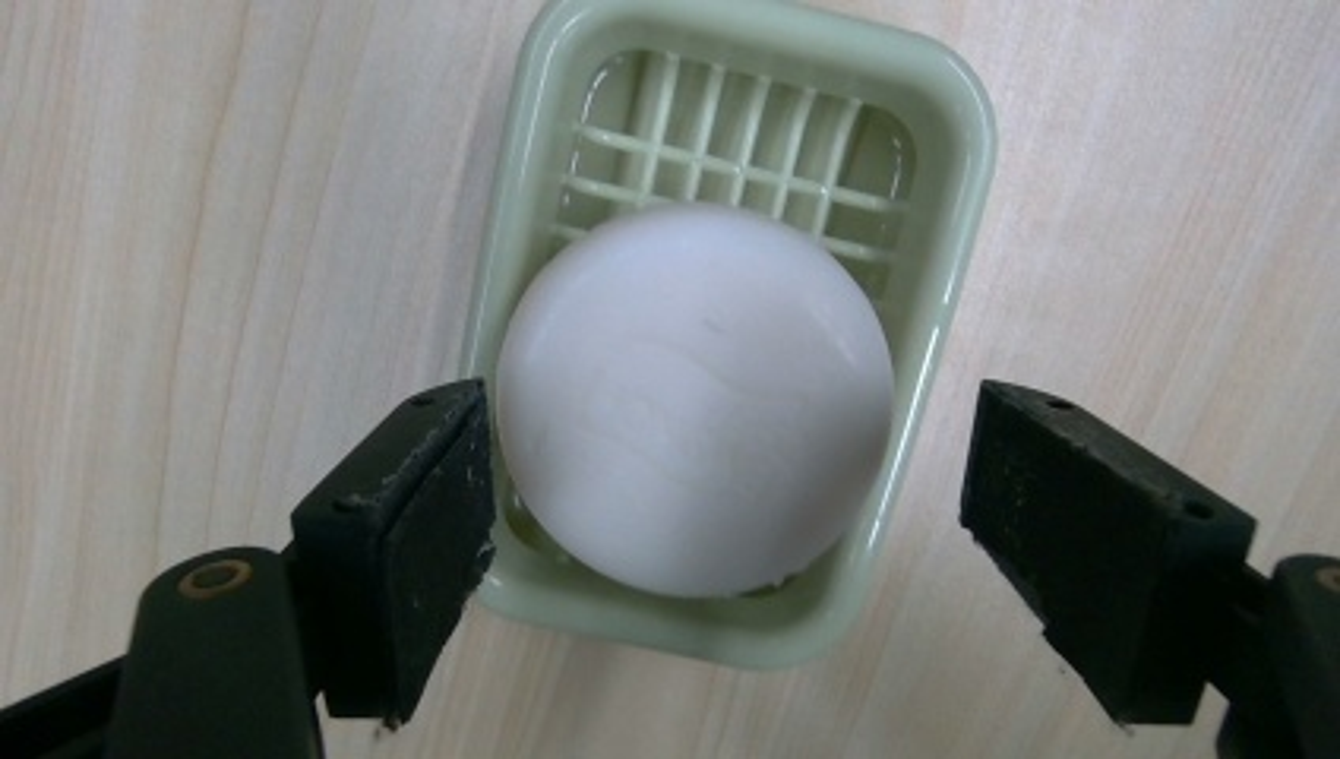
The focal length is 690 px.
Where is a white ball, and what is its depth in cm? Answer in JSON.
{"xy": [696, 368], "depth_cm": 10.3}
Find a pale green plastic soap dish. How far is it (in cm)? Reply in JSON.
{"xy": [794, 112], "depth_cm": 12.7}
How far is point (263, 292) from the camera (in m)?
0.153
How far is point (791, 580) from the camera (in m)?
0.142
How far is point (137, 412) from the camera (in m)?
0.159
